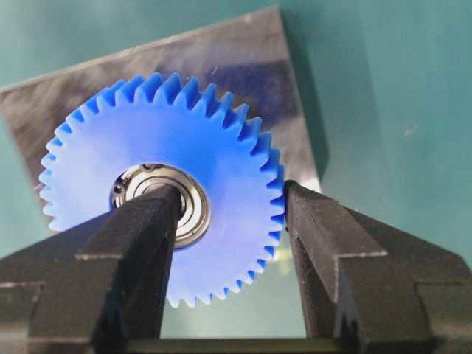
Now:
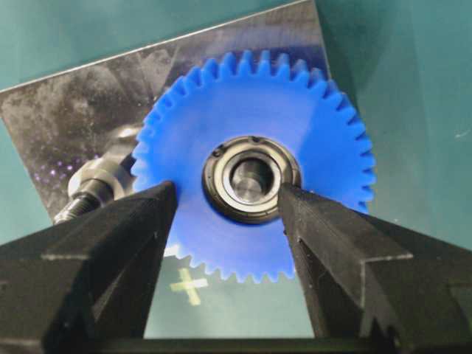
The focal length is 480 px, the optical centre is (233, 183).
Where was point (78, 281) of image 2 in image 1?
on the gripper
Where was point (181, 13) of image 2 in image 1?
[164, 23]
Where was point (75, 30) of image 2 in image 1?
[71, 38]
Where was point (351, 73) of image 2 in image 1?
[313, 76]
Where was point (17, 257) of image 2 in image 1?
on the gripper
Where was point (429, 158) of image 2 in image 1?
[383, 152]
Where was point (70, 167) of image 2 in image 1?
hidden
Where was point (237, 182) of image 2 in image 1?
moved
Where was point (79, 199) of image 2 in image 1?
hidden
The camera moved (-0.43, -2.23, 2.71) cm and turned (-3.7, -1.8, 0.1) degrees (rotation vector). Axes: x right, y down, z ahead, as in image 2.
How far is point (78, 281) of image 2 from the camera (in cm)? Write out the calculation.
Same point in image 1: it moves with the camera, so can't triangulate
Depth by eye ≈ 8.3 cm
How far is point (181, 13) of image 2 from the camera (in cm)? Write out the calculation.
Same point in image 1: (164, 23)
Lens distortion: small
Corrected for the turn = (164, 23) rotated by (3.7, 1.8, -0.1) degrees = (178, -11)
Parallax in y = -11 - 13 = -24 px
Pixels from centre = -11 - 183 = -194 px
Depth = (focal length × move down - pixels from centre × move ahead) / parallax = (480 × (-2.23) - (-194) × 2.71) / (-24) = (-1070.4 - (-525.74)) / (-24) = -544.66 / (-24) = 22.7 cm
